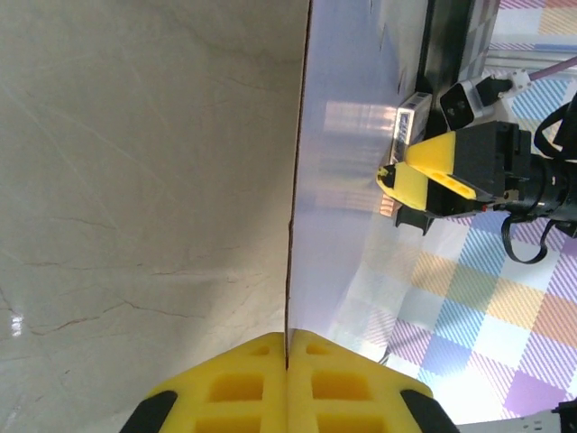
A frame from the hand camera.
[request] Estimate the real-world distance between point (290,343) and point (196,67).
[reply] 4.7 inches
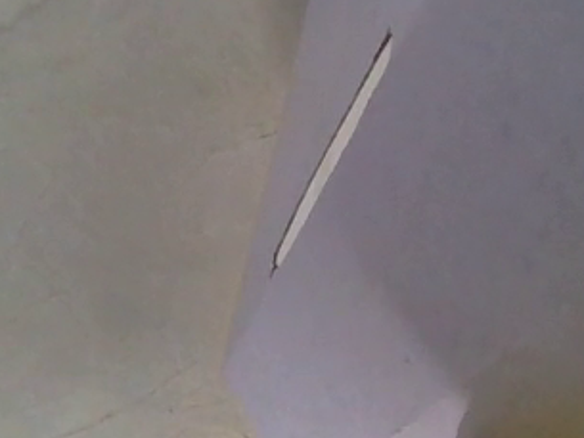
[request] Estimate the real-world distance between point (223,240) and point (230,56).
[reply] 2.5 inches
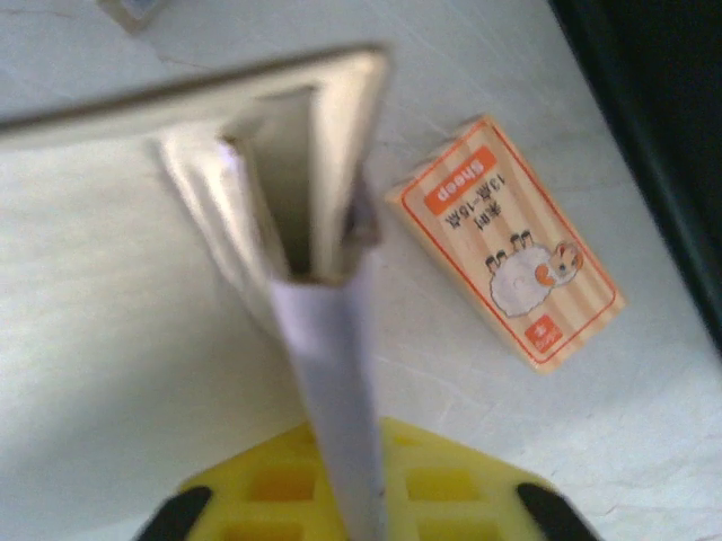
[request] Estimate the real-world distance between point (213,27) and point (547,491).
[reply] 4.3 inches
